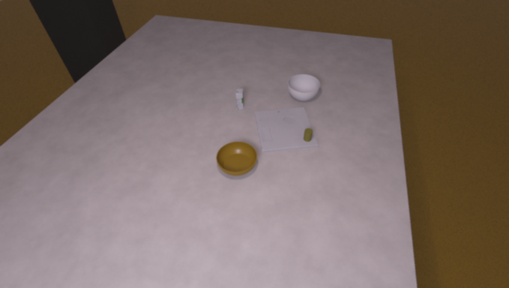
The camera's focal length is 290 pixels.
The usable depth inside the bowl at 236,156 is 3 cm.
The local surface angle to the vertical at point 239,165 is 90°.
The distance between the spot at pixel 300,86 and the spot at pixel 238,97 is 24 cm.
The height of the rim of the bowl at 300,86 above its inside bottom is 5 cm.
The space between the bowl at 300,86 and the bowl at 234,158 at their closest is 26 cm.
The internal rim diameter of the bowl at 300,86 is 10 cm.
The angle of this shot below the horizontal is 46°.
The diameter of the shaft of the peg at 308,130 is 2 cm.
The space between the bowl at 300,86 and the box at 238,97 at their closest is 15 cm.
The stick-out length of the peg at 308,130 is 3 cm.
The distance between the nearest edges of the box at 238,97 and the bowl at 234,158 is 18 cm.
